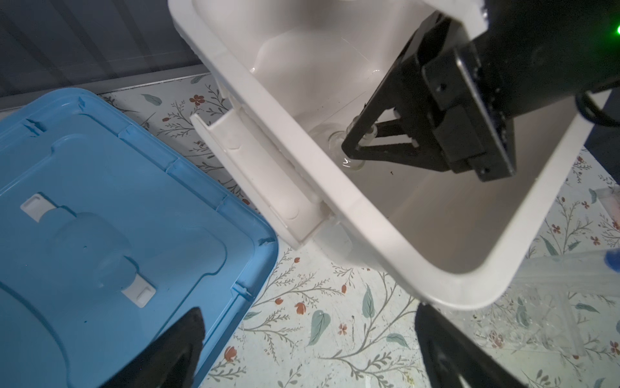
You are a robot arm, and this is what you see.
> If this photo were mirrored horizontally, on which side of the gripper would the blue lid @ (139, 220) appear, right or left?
right
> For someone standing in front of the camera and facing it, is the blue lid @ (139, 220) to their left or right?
right
